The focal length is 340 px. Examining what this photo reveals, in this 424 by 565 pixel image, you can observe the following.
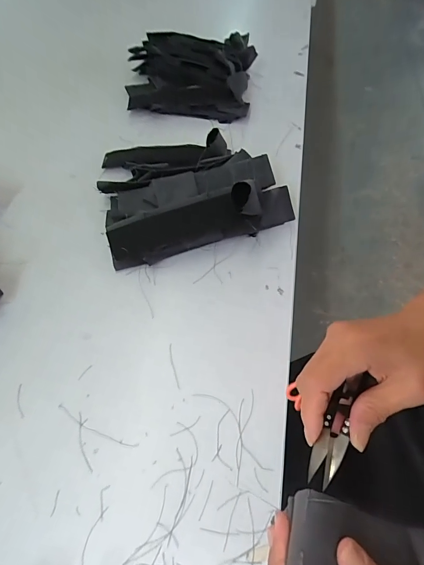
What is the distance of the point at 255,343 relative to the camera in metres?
0.375

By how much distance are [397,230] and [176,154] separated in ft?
4.130

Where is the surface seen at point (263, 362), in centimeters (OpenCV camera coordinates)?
(5.5, 8.6, 36.1)

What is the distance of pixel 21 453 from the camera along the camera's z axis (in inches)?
12.53

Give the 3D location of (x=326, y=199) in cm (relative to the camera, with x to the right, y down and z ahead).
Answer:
(48.1, -35.0, 140.7)

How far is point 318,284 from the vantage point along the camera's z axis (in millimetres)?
1381

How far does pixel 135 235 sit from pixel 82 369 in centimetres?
16.5

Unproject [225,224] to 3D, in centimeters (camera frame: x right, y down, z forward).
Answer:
(1.7, -7.1, 41.6)

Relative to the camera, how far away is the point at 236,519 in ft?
0.948

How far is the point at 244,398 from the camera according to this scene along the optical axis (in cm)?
34.3

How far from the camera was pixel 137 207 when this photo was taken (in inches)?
16.90

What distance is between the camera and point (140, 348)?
37.2 cm

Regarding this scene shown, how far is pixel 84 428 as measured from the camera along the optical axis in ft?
1.075

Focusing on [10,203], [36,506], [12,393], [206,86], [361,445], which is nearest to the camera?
[361,445]

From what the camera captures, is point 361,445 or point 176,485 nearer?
point 361,445

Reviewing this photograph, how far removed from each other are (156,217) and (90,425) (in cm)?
23.9

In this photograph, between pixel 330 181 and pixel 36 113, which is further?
pixel 330 181

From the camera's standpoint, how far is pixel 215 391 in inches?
13.65

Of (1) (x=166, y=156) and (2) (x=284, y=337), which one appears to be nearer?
(2) (x=284, y=337)

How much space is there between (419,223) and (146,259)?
1460 mm

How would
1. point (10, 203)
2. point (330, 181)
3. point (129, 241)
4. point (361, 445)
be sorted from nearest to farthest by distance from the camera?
point (361, 445), point (129, 241), point (10, 203), point (330, 181)

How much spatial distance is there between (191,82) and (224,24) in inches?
6.78

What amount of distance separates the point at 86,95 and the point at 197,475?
0.696 m
